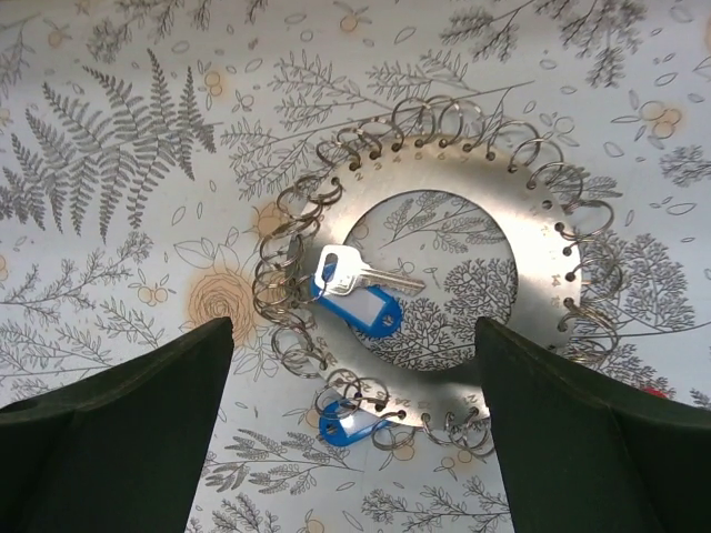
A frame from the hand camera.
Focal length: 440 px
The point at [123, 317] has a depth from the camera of 250 millimeters.
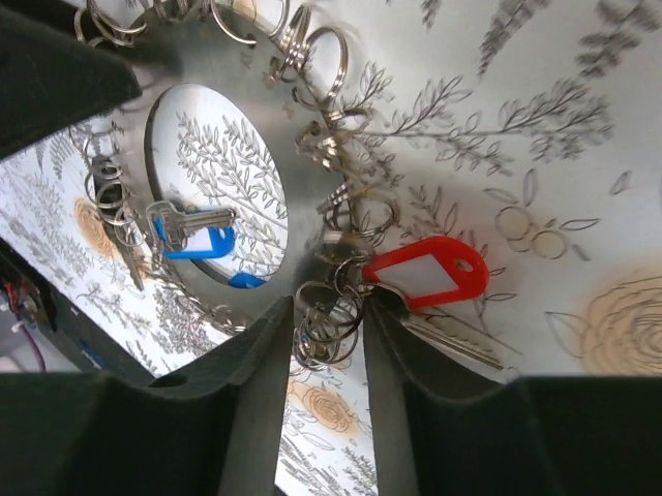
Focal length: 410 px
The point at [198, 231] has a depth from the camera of 187 millimeters.
